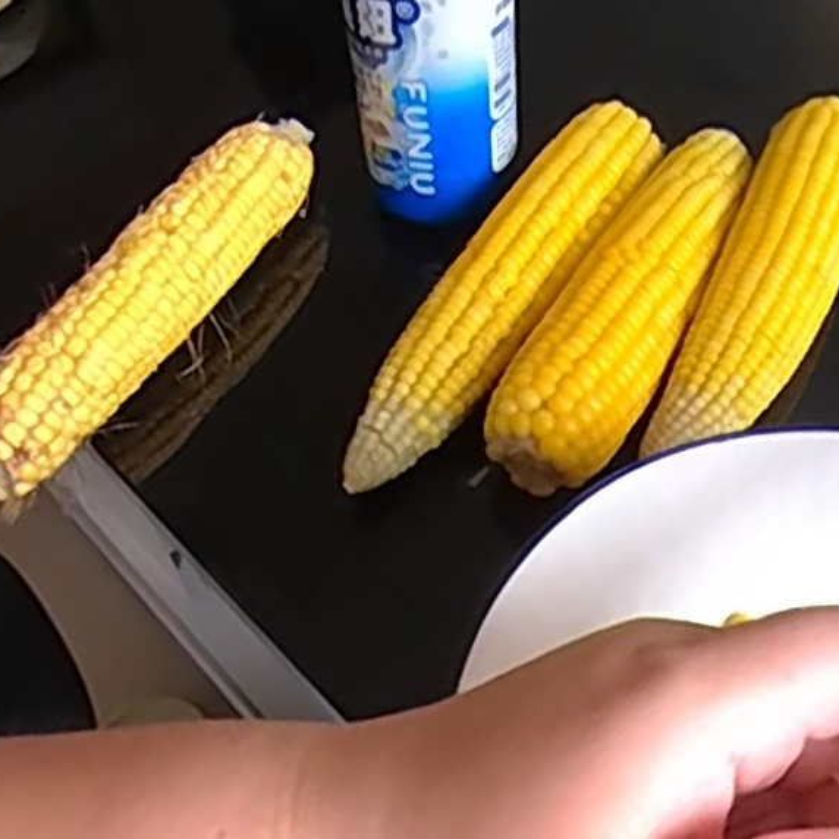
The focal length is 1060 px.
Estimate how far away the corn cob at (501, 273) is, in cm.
39.8
